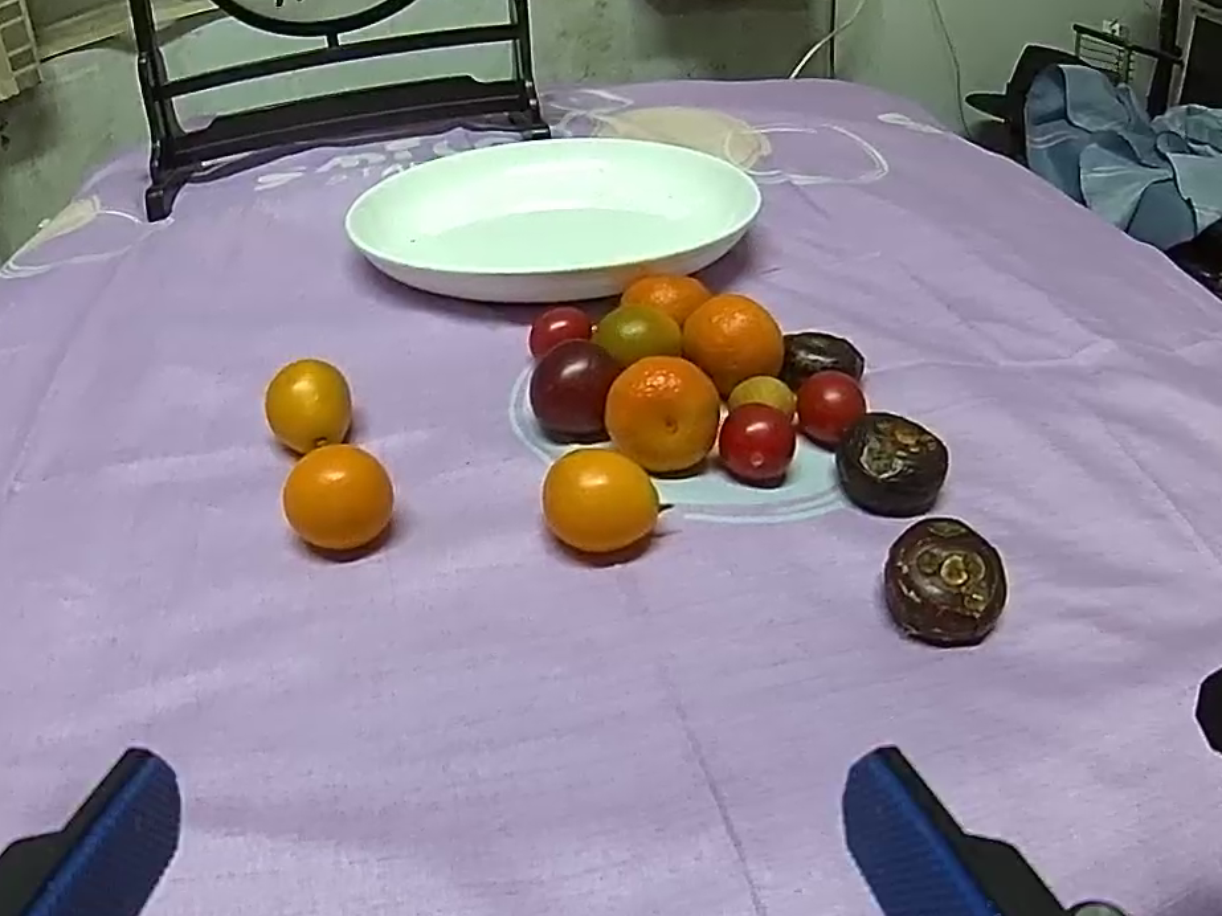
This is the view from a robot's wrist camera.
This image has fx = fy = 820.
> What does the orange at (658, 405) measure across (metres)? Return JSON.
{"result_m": 0.043}
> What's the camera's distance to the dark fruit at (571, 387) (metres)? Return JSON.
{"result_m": 0.318}
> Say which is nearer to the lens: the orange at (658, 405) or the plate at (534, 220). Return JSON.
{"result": "orange"}
